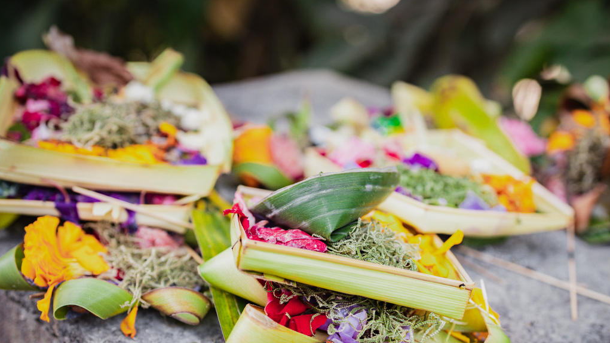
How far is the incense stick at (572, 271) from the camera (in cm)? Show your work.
Edges: (570, 224), (573, 320)
True size ≈ 6.7 cm
Size in pixels = sqrt((573 - 570)^2 + (320 - 224)^2) = 96 px
Focal length ≈ 730 px
Depth = focal length * true size / size in pixels = 730 * 6.7 / 96 = 50.9 cm
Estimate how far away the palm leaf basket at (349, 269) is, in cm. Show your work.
Edges: (231, 231), (474, 286)
True size ≈ 11.9 cm
Size in pixels = sqrt((474 - 231)^2 + (286 - 231)^2) = 249 px
Depth = focal length * true size / size in pixels = 730 * 11.9 / 249 = 34.9 cm
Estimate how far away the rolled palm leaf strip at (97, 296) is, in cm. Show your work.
Edges: (53, 298), (132, 298)
True size ≈ 4.2 cm
Size in pixels = 132 - 53 = 79 px
Depth = focal length * true size / size in pixels = 730 * 4.2 / 79 = 38.8 cm
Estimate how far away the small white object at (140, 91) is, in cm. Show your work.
Edges: (123, 89), (154, 92)
True size ≈ 2.3 cm
Size in pixels = sqrt((154 - 123)^2 + (92 - 89)^2) = 31 px
Depth = focal length * true size / size in pixels = 730 * 2.3 / 31 = 54.2 cm
